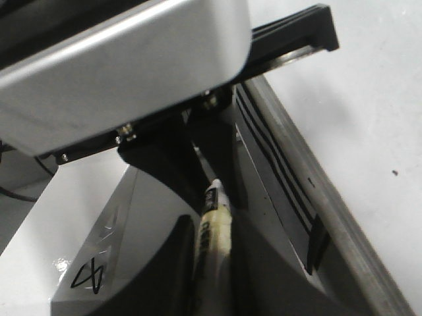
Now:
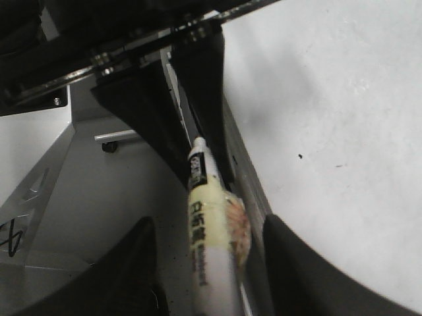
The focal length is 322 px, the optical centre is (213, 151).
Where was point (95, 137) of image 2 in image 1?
hidden
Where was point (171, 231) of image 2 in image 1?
hidden
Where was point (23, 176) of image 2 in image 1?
[97, 216]
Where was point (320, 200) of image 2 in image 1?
out of view
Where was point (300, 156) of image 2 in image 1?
[394, 173]
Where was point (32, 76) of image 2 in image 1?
moved
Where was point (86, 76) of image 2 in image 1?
moved
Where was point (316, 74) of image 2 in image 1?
[399, 73]
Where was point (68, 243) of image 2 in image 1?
hidden
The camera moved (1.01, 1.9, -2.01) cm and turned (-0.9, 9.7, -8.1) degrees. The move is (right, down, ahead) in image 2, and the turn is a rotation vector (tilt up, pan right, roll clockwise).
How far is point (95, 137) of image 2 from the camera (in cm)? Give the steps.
In image 1: hidden, so can't triangulate
Depth by eye ≈ 126.8 cm
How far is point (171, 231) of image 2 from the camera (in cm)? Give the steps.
In image 1: hidden, so can't triangulate
Depth by eye ≈ 109.3 cm
